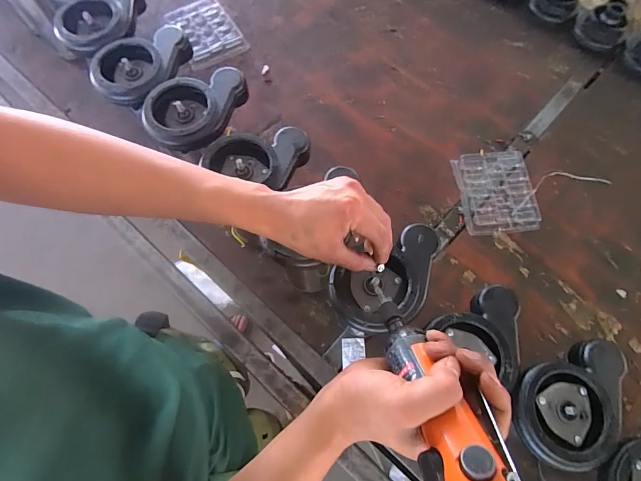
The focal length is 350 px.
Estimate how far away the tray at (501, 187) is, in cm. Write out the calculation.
Edge pixels: (487, 152), (506, 232)
True size ≈ 16.6 cm
Size in pixels = √((506 − 487)² + (232 − 152)²) = 82 px
Distance = focal length × true size ÷ size in pixels = 350 × 16.6 ÷ 82 = 70.9 cm
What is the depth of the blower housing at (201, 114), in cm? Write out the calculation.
Edge pixels: (141, 121), (249, 94)
True size ≈ 17.2 cm
Size in pixels = √((249 − 141)² + (121 − 94)²) = 111 px
Distance = focal length × true size ÷ size in pixels = 350 × 17.2 ÷ 111 = 54.2 cm
